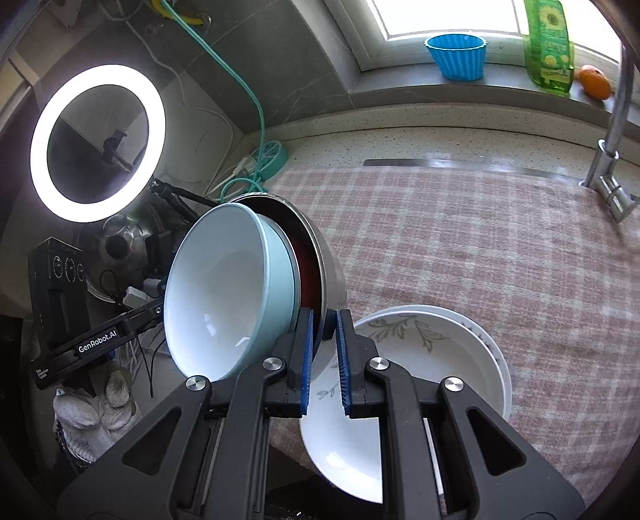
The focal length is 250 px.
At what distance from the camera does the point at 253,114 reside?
55.1 centimetres

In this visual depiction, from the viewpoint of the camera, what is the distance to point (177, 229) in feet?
1.983

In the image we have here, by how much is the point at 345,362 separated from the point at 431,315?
133mm

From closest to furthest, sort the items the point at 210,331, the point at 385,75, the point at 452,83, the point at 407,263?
1. the point at 210,331
2. the point at 407,263
3. the point at 452,83
4. the point at 385,75

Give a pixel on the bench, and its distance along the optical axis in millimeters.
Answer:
[400,140], 411 millimeters

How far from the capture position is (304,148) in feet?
1.757

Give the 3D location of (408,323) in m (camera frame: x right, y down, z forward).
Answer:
(0.077, 0.062, 0.201)

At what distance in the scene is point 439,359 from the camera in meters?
0.186

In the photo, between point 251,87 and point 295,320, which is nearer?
point 295,320

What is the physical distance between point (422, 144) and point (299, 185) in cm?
23.5

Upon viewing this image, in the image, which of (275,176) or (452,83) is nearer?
(452,83)

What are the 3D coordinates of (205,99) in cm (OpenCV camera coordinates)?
(-30.5, -40.4, 50.7)

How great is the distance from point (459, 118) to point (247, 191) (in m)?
0.478

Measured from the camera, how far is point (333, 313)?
0.127m

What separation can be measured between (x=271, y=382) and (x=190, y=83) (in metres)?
0.689

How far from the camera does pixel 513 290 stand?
0.195 meters

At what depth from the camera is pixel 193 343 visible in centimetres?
14.5

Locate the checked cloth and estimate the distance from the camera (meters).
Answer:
[480, 248], 0.235 meters

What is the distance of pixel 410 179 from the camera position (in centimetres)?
32.4
